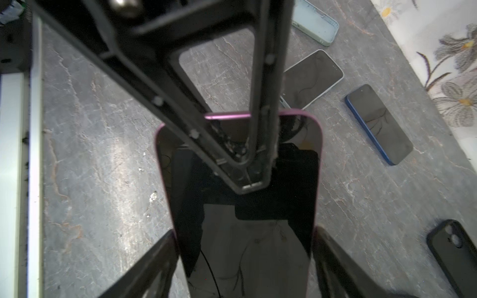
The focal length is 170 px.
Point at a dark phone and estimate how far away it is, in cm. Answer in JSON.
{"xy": [312, 77], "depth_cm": 31.6}
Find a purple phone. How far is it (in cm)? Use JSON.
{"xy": [236, 269], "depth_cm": 10.1}
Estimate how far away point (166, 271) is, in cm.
8.5
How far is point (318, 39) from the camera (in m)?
0.361
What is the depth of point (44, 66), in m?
0.237
